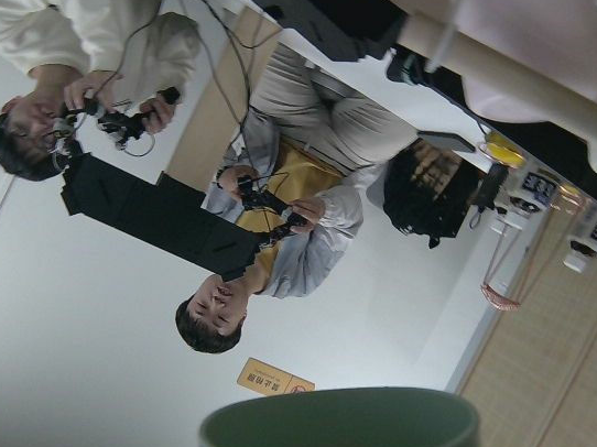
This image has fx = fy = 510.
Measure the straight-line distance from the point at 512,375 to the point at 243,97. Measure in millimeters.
roughly 1215 millimeters
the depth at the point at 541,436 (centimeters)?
It's roughly 142.3 centimeters from the lens.
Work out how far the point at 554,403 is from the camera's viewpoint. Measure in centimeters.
It's 142.3 centimeters away.
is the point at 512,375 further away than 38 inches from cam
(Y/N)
Y
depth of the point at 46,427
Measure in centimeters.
225.9 centimeters from the camera.
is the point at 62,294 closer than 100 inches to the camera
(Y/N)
Y
